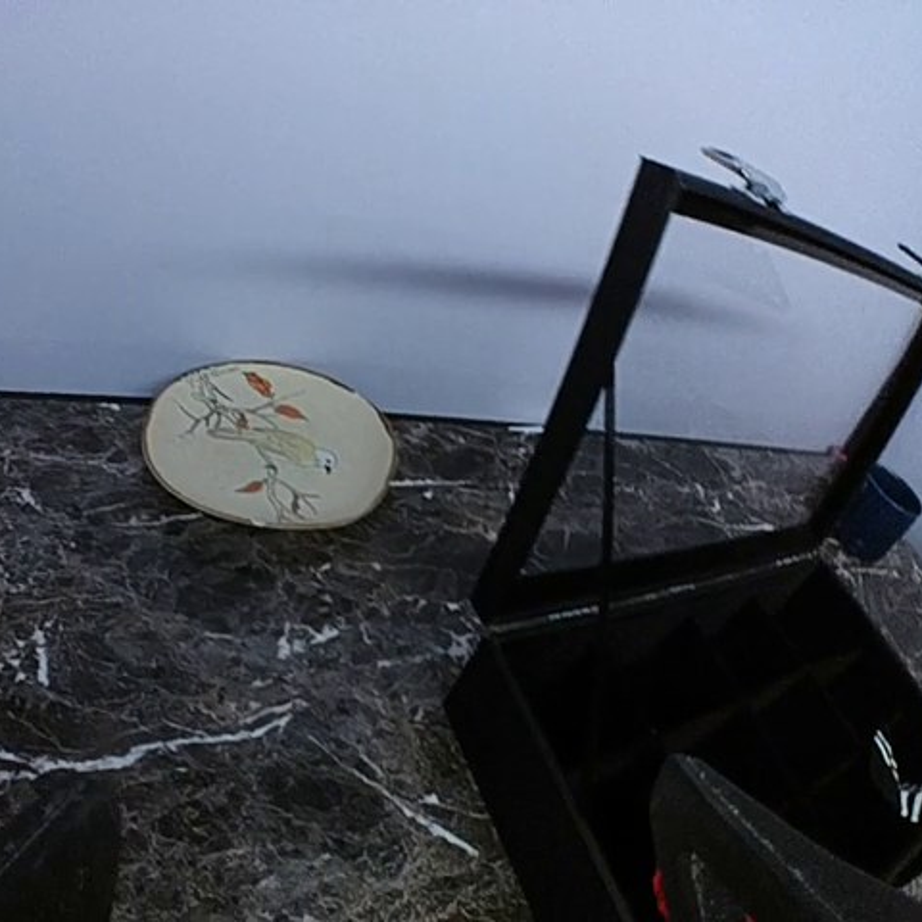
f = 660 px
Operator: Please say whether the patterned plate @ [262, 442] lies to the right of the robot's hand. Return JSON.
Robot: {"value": false}
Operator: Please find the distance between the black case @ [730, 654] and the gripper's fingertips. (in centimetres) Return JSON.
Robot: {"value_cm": 42.5}
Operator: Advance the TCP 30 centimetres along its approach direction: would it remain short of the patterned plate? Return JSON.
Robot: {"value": true}
